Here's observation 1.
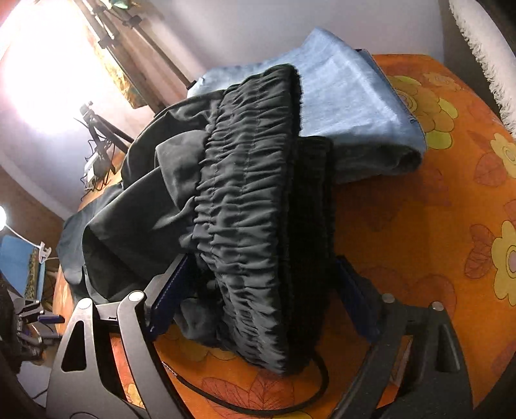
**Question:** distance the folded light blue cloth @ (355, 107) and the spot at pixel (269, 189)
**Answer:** 111 mm.

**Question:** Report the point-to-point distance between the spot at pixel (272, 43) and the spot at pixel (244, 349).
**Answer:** 395 mm.

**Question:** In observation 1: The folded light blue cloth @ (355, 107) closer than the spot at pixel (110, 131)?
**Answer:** Yes.

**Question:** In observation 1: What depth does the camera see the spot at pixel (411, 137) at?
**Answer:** 91 mm.

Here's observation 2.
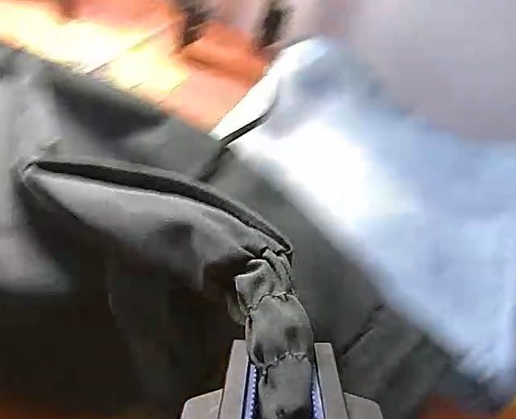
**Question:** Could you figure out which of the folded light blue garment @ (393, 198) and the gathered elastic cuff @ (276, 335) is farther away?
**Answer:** The folded light blue garment.

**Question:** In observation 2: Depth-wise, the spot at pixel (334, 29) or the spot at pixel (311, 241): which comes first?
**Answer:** The spot at pixel (311, 241).

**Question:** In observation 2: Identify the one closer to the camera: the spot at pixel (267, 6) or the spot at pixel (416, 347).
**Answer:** The spot at pixel (416, 347).

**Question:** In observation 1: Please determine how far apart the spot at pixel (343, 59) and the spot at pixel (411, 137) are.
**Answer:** 121 mm.

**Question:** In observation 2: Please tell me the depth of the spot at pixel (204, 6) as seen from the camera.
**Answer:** 509 mm.

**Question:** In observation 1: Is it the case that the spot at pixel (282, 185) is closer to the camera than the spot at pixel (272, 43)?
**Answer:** Yes.

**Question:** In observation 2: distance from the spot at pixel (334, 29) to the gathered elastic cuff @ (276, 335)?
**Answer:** 415 mm.

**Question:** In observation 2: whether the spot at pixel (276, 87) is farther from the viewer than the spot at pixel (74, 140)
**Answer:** Yes.

